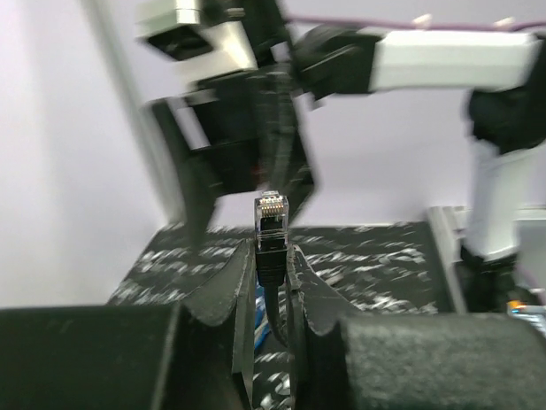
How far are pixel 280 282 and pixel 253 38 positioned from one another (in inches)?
9.21

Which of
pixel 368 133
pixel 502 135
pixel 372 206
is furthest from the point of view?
pixel 372 206

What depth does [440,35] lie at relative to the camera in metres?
0.336

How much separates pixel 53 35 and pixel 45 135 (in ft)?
0.643

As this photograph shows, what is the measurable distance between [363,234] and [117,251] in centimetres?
60.1

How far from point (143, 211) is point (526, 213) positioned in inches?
38.29

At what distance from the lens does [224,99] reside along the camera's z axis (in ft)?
0.859

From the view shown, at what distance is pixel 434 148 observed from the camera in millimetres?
817

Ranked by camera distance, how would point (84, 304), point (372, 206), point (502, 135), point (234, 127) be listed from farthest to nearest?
point (372, 206) → point (84, 304) → point (502, 135) → point (234, 127)

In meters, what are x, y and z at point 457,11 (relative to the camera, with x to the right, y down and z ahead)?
(0.350, -0.369, 0.649)

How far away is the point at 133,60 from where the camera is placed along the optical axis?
2.658 ft

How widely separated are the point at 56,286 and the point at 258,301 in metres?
0.393

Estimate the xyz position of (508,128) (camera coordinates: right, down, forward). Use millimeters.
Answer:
(274, -89, 395)

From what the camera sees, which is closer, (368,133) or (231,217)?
(368,133)

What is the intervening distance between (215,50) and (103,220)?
0.650 m

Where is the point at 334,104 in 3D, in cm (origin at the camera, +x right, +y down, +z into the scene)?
(14.0, -23.1, 79.1)

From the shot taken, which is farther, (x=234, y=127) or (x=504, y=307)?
(x=504, y=307)

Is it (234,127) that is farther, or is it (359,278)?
(359,278)

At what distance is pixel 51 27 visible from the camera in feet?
2.166

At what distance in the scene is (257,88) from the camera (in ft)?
0.786

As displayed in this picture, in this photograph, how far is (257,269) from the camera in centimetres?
14.3

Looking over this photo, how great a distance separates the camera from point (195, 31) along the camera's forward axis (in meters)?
0.230

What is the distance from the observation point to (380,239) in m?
0.828
